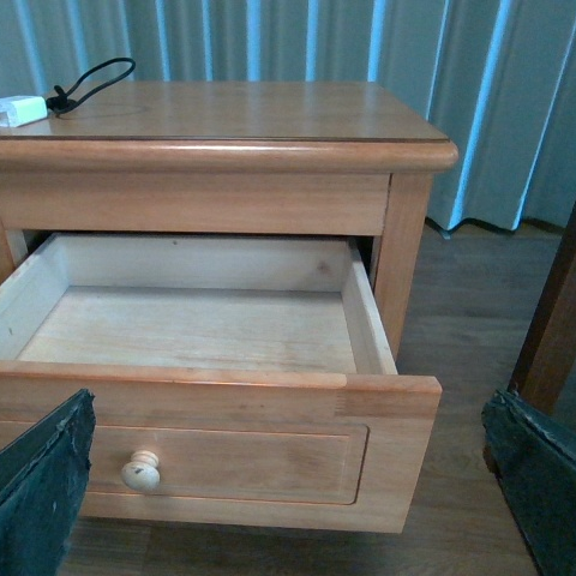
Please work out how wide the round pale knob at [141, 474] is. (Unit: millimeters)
23
